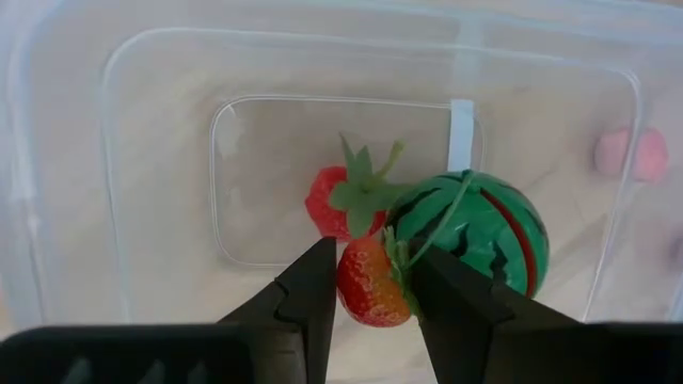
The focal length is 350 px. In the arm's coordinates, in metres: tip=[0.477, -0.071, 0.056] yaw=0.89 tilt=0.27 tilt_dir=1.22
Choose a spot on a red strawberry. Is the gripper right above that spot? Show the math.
Red strawberry: at (333, 203)
Spot straight below the gripper: (376, 254)
Error right in the picture ≈ -0.005 m
Error up in the picture ≈ 0.006 m
Picture right, in the arm's axes = (cos(yaw), sin(yaw)) = (cos(0.89), sin(0.89)) = (0.629, 0.777)
Picture up, in the arm's axes = (-sin(yaw), cos(yaw)) = (-0.777, 0.629)
Move = error right × picture right + error up × picture up = -0.005 × (0.629, 0.777) + 0.006 × (-0.777, 0.629) = (-0.008, 0.000) m
Target = tip + move = (0.477, -0.071) + (-0.008, 0.000) = (0.469, -0.071) m
Length of the move = √((-0.008)² + 0.000²) = 0.008 m
Lined up (within 0.02 m)? 0.008 < 0.02, so yes
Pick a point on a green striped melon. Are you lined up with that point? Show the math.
Green striped melon: at (480, 226)
Spot straight below the gripper: (376, 254)
Error right in the picture ≈ 0.036 m
Error up in the picture ≈ 0.007 m
Picture right, in the arm's axes = (cos(yaw), sin(yaw)) = (cos(0.89), sin(0.89)) = (0.629, 0.777)
Picture up, in the arm's axes = (-sin(yaw), cos(yaw)) = (-0.777, 0.629)
Move = error right × picture right + error up × picture up = 0.036 × (0.629, 0.777) + 0.007 × (-0.777, 0.629) = (0.017, 0.032) m
Target = tip + move = (0.477, -0.071) + (0.017, 0.032) = (0.494, -0.039) m
Length of the move = √(0.017² + 0.032²) = 0.036 m
Lined up (within 0.02 m)? 0.036 ≥ 0.02, so no
